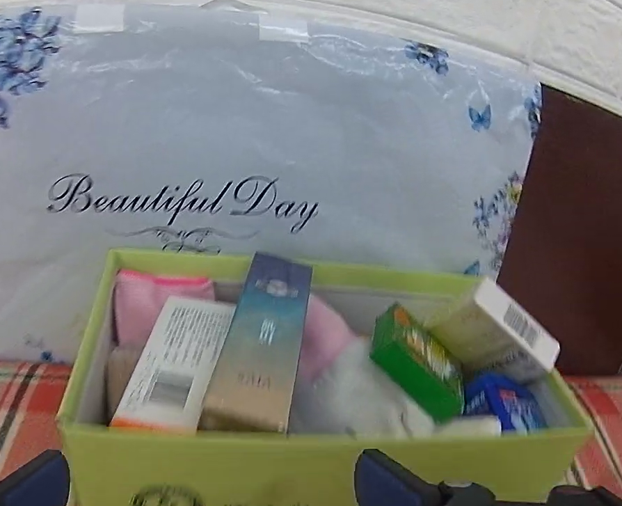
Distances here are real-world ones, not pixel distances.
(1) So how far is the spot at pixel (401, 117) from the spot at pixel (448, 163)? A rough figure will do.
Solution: 5 centimeters.
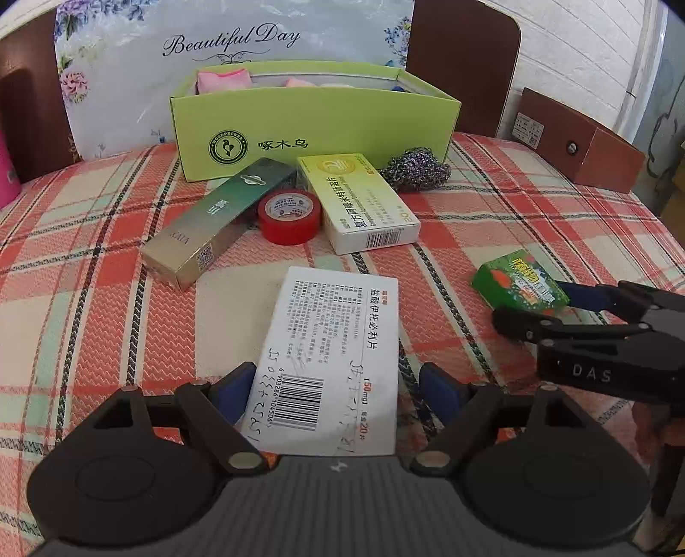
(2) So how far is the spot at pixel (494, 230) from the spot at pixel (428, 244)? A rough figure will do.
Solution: 9 centimeters.
